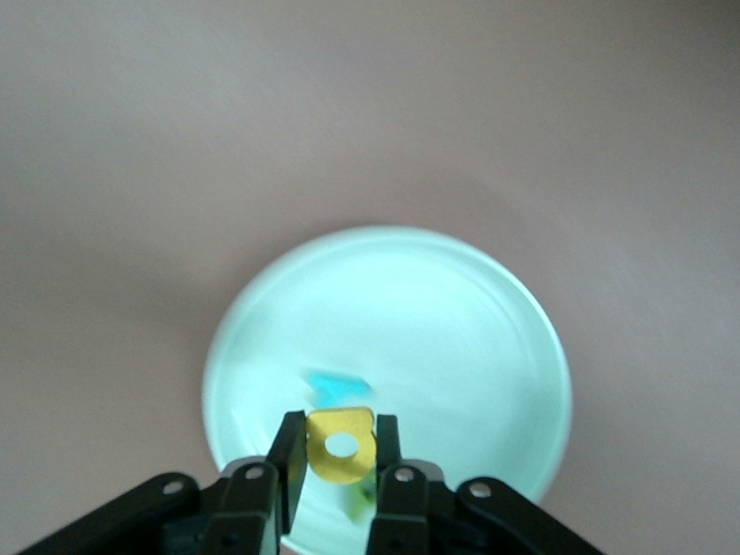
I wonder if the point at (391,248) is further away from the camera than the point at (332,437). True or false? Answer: True
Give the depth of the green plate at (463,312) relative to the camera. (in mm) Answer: 253
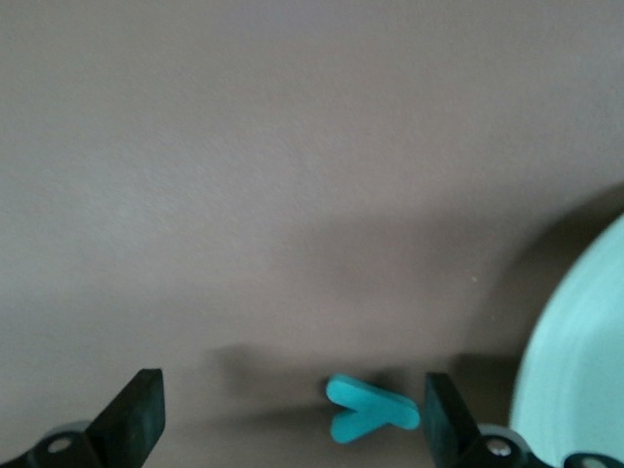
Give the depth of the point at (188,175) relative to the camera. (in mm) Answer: 177
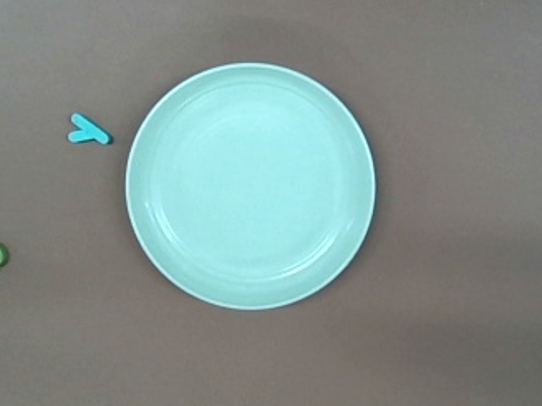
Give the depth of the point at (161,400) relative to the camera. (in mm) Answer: 573
